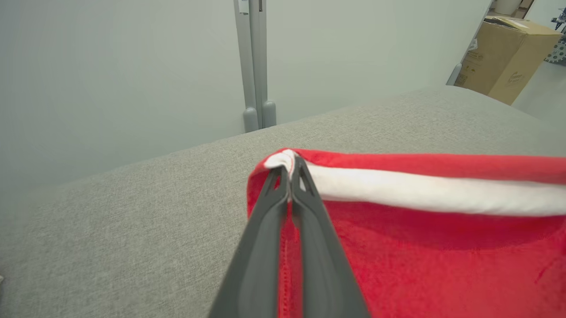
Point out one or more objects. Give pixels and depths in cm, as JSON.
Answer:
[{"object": "grey metal post", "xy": [256, 66], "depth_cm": 49.6}, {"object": "cardboard box", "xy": [508, 53], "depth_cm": 68.9}]

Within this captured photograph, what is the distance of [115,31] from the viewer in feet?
1.031

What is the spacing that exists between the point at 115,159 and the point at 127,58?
0.210m

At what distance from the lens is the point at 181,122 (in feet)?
1.554

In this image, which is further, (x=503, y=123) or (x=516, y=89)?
(x=516, y=89)

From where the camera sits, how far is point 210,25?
0.392 metres

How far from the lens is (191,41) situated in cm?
39.0

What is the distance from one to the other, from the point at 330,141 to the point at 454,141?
0.165 m

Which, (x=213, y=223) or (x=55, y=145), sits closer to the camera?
(x=213, y=223)

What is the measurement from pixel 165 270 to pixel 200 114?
0.398 metres

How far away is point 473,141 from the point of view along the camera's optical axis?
0.271 meters

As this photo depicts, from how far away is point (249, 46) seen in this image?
457 millimetres

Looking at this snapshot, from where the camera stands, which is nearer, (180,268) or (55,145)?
(180,268)

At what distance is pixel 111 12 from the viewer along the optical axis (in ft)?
0.977

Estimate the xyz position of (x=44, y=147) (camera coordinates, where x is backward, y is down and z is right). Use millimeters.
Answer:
(-341, -10, -403)

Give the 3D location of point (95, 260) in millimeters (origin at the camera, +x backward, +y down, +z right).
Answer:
(-141, 74, -128)

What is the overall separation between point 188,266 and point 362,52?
0.637 metres

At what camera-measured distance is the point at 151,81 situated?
0.389 m
